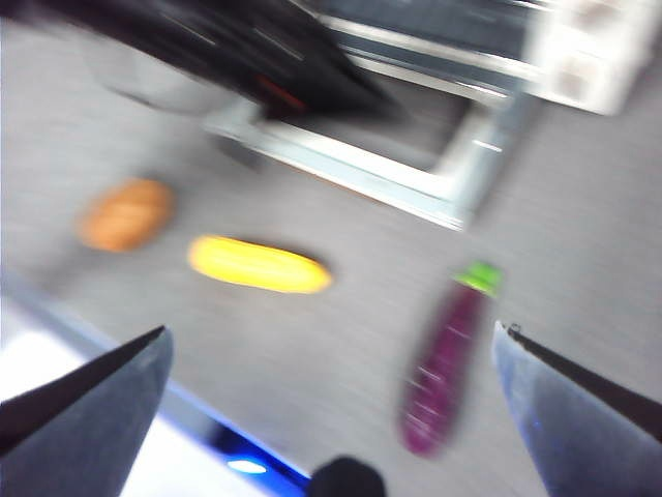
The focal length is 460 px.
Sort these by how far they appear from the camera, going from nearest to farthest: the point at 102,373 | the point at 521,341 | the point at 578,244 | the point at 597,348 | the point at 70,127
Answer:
1. the point at 102,373
2. the point at 521,341
3. the point at 597,348
4. the point at 578,244
5. the point at 70,127

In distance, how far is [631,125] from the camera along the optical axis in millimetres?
439

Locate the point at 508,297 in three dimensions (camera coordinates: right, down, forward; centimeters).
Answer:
(15.1, 4.6, 41.9)

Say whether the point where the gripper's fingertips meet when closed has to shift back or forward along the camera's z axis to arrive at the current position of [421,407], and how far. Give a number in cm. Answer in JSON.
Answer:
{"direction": "forward", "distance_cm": 25.3}

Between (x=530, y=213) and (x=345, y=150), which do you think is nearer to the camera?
(x=530, y=213)

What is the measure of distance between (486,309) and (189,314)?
299mm

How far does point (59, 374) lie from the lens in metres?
0.508

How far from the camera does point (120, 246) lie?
1.651 ft

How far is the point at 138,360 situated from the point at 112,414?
0.015 m

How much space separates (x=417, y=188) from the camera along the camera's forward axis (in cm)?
47.4

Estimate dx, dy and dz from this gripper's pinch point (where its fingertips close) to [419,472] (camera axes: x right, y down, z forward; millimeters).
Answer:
(66, 160, 270)

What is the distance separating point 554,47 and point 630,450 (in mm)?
381

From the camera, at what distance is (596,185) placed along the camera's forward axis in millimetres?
430

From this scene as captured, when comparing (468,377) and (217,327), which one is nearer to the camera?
(468,377)

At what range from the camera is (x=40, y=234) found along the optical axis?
578mm

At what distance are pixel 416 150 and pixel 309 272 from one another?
172mm

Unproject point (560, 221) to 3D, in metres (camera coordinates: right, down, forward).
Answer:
(0.202, -0.023, 0.428)

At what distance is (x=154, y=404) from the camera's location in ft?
0.348

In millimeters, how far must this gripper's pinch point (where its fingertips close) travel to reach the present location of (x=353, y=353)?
323

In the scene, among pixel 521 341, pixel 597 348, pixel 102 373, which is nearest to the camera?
pixel 102 373

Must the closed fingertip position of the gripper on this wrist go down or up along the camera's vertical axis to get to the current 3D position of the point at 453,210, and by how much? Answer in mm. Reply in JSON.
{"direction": "up", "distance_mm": 65}

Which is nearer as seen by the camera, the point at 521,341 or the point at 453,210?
the point at 521,341

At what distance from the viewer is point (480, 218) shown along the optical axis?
44.8cm

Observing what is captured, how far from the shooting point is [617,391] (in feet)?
0.300

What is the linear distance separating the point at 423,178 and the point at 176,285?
0.288 meters

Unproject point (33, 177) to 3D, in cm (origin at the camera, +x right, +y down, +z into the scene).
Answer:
(-40.0, -9.1, 61.4)

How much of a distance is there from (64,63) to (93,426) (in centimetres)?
75.0
